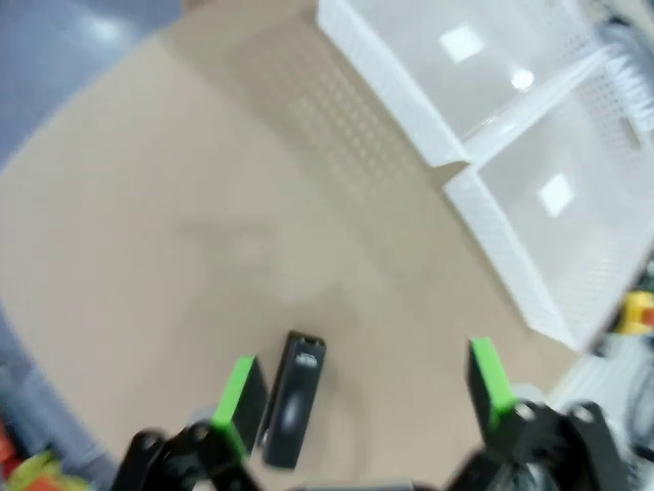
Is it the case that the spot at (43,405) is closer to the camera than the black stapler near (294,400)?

nope

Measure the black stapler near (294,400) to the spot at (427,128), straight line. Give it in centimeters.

approx. 25.1 centimeters

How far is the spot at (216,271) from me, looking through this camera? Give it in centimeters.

approx. 31.5 centimeters

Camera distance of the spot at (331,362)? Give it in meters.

approx. 0.331 meters

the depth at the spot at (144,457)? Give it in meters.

approx. 0.081 meters

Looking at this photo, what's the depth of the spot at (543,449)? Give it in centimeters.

approx. 7.9 centimeters

